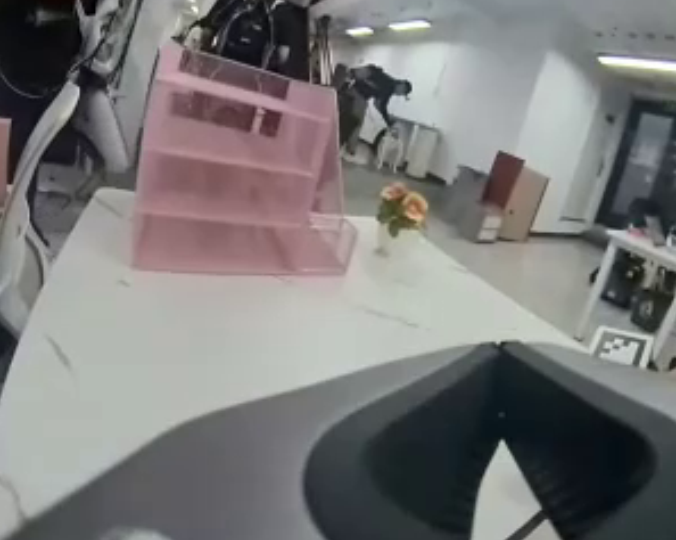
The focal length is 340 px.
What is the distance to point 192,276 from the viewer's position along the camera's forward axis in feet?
1.727

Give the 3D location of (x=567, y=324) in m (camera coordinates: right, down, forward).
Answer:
(1.616, 0.492, 2.192)

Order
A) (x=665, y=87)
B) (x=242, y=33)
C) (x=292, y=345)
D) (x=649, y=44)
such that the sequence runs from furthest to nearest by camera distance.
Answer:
1. (x=665, y=87)
2. (x=649, y=44)
3. (x=242, y=33)
4. (x=292, y=345)

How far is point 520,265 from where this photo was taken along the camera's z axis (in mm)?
3060

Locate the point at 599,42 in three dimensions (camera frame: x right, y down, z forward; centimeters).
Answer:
(292.0, -266.8, 263.4)

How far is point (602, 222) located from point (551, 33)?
3041 millimetres

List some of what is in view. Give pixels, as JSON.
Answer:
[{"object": "organizer", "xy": [242, 172]}]

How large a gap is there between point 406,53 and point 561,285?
163.37 inches

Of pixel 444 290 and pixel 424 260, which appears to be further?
pixel 424 260

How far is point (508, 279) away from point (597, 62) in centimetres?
314.9

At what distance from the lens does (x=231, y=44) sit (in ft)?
5.928

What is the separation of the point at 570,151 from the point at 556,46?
1.424 m

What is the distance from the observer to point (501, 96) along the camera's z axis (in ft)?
10.782

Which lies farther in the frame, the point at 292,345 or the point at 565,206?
the point at 565,206

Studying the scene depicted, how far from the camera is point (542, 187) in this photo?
3.464 meters

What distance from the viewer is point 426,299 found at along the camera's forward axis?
2.009 feet

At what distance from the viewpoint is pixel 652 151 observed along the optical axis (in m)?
3.247

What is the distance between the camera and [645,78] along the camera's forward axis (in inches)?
113.78
